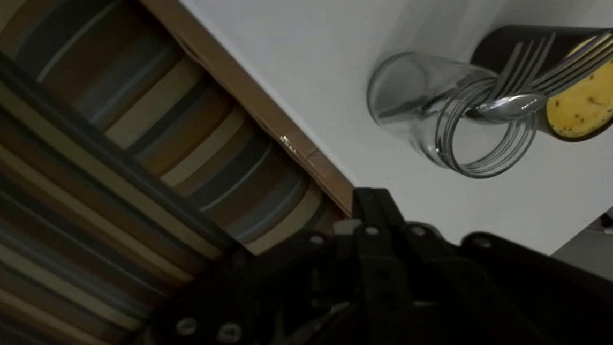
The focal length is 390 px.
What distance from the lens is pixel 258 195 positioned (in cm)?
46.8

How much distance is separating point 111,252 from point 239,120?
38.4 cm

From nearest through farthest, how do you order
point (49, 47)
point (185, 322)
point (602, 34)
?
1. point (185, 322)
2. point (602, 34)
3. point (49, 47)

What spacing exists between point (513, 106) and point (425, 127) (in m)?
0.06

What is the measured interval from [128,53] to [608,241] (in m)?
1.01

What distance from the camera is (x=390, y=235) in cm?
12.9

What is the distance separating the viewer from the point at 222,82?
391 mm

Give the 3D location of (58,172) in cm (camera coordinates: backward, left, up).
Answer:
(-58.1, 36.8, 0.0)

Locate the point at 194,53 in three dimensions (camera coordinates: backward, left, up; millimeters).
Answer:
(-378, 109, 115)

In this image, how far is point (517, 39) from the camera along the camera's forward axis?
0.36 m

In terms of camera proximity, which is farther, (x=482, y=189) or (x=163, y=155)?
(x=482, y=189)

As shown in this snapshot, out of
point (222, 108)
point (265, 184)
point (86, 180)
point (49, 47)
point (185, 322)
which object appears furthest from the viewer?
point (86, 180)

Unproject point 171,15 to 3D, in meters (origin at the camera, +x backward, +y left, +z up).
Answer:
(-0.344, 0.119, 0.138)

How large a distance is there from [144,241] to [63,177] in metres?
0.16

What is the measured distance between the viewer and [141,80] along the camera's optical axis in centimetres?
38.0

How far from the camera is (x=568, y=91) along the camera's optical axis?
32.1cm

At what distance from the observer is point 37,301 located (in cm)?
65.6

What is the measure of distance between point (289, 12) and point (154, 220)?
17.65 inches

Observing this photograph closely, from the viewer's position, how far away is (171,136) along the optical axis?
16.28 inches

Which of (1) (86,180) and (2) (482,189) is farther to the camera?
(1) (86,180)

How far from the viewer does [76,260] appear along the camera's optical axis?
0.64 m

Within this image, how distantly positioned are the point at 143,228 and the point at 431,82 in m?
0.53

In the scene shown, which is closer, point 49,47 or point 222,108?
point 49,47
